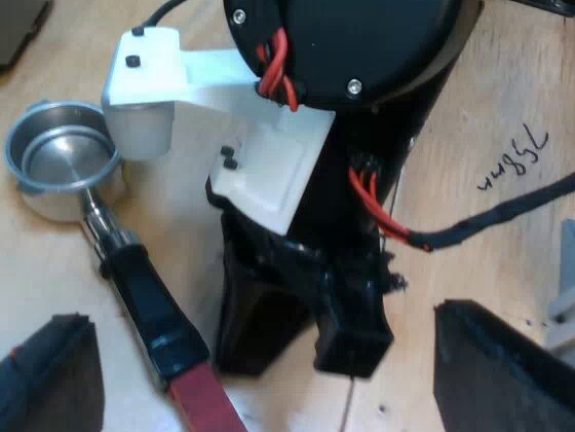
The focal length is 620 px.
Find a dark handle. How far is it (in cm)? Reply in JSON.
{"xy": [175, 345], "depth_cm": 28.4}
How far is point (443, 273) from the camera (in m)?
0.352
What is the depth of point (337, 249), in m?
0.227
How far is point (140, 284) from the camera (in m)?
0.298
